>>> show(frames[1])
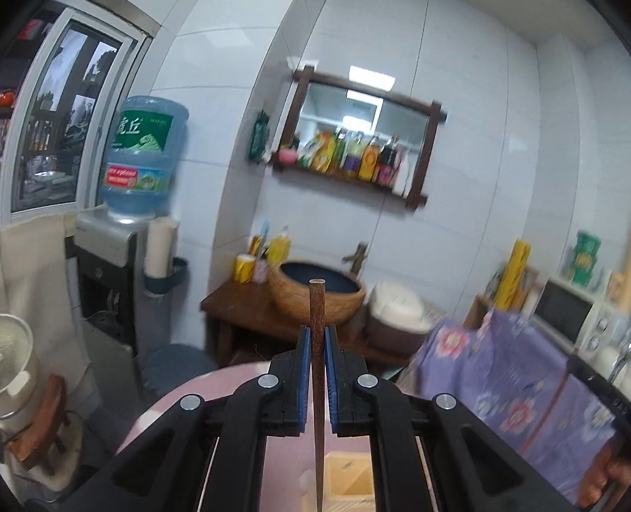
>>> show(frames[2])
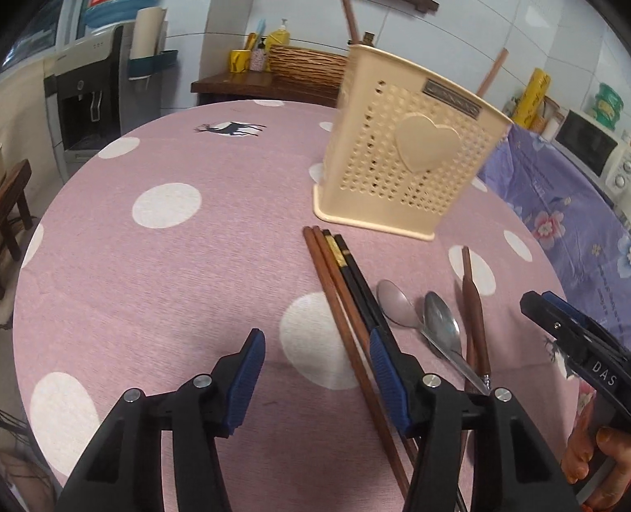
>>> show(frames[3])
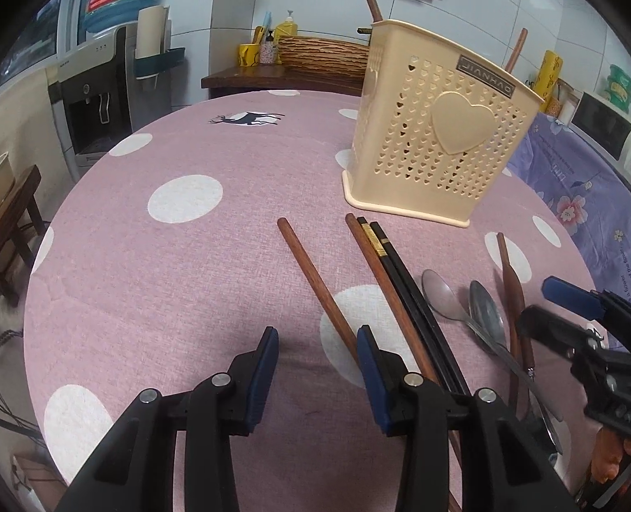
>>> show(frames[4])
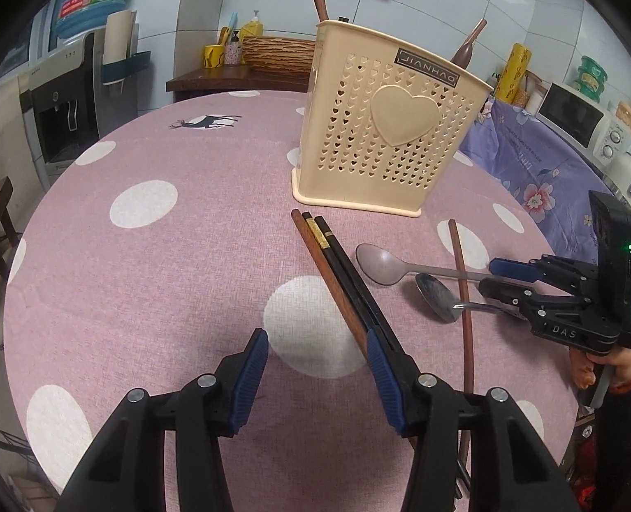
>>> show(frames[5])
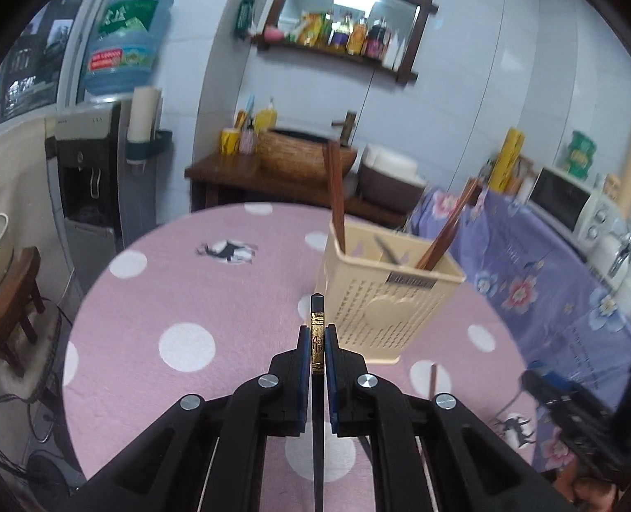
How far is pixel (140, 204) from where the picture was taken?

approx. 29.7 inches

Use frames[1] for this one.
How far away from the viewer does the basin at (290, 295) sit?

approx. 33.5 inches

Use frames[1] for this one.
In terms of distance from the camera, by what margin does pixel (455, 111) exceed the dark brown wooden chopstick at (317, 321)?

approx. 35.5 inches

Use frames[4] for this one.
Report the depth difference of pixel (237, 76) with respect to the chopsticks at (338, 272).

approx. 17.4 inches

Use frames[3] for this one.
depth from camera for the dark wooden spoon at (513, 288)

approx. 6.3 inches

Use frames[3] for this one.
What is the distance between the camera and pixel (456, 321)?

approx. 5.8 inches

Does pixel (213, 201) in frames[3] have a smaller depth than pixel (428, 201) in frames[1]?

yep

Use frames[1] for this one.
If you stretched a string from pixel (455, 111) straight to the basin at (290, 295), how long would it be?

approx. 48.2 inches

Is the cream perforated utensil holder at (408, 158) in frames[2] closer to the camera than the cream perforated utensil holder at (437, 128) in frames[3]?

nope

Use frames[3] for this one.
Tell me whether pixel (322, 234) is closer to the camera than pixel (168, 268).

nope

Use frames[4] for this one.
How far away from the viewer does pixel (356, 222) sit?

approx. 8.5 inches

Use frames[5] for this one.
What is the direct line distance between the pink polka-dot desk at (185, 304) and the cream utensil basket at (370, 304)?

approx. 9.4 inches

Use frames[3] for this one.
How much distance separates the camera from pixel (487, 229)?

approx. 9.0 inches

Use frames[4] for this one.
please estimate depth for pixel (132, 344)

approx. 4.4 inches

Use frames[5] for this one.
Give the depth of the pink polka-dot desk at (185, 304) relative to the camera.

approx. 11.9 inches

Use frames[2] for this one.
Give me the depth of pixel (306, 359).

approx. 5.5 inches

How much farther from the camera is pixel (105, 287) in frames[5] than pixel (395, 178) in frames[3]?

3.4 inches

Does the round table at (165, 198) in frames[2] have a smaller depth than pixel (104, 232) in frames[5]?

yep

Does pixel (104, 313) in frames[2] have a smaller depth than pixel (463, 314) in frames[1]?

yep

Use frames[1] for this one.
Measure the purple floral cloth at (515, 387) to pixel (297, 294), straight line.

approx. 37.4 inches

